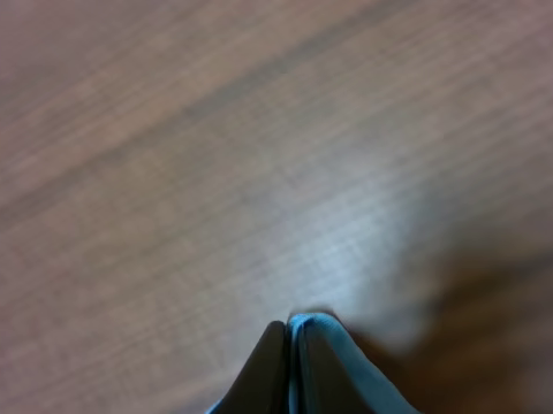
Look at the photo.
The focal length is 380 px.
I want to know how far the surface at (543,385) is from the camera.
Roughly 8.1cm.
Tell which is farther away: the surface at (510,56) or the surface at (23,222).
The surface at (23,222).
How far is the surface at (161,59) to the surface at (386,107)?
Roughly 8.0cm.
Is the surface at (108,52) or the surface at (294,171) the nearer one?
The surface at (294,171).
